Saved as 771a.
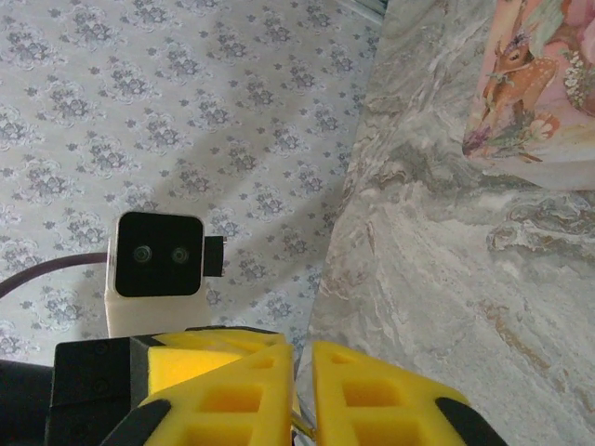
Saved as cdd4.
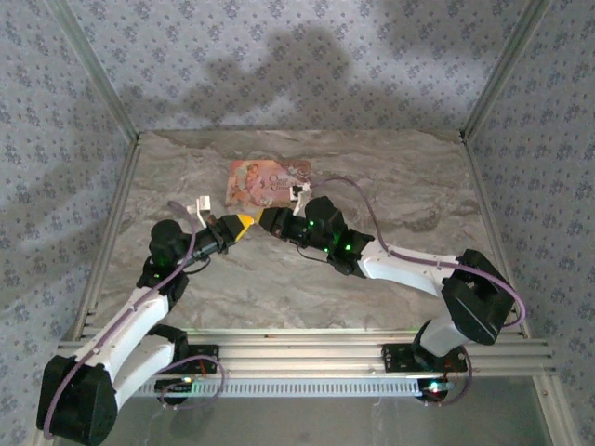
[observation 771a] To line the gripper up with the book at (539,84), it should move one hundred forty-one millimetres to the right and fifty-six millimetres up.
